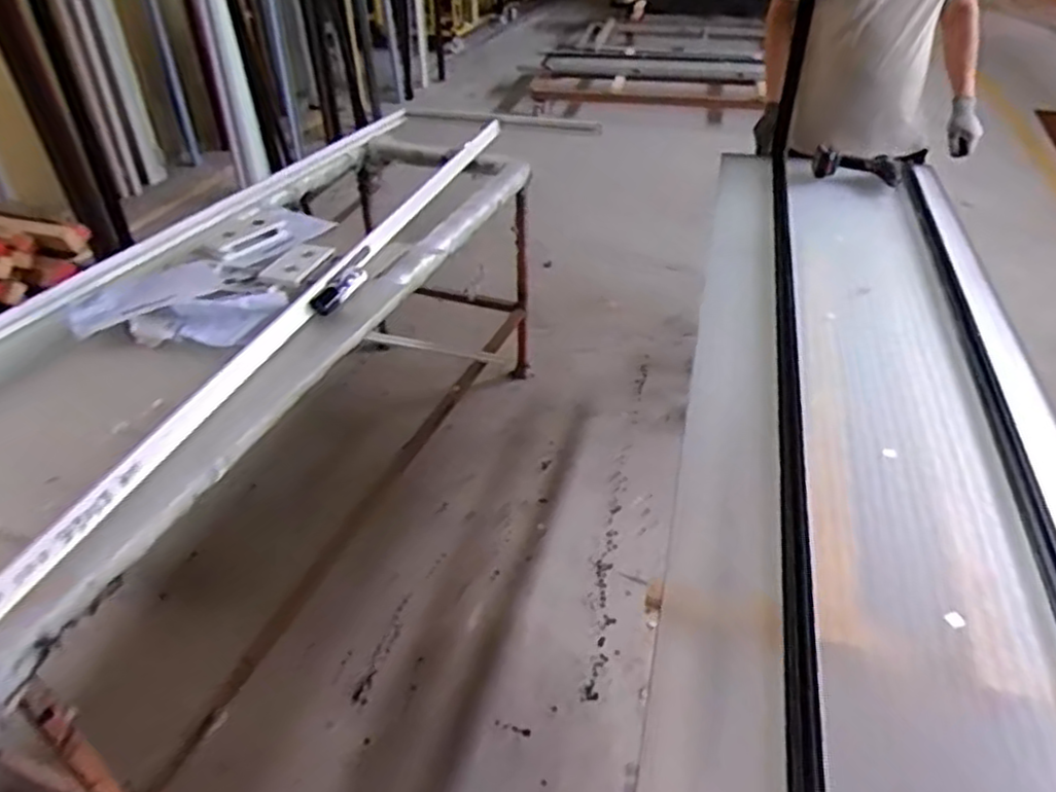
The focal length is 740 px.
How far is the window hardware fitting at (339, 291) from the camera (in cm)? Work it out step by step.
Edges: (315, 312), (363, 269)
Real span: about 13.6 cm
Span in the image = sqrt((363 - 315)^2 + (312 - 269)^2) = 64 px
Distance = focal length * real span / span in the image = 740 * 13.6 / 64 = 157.2 cm
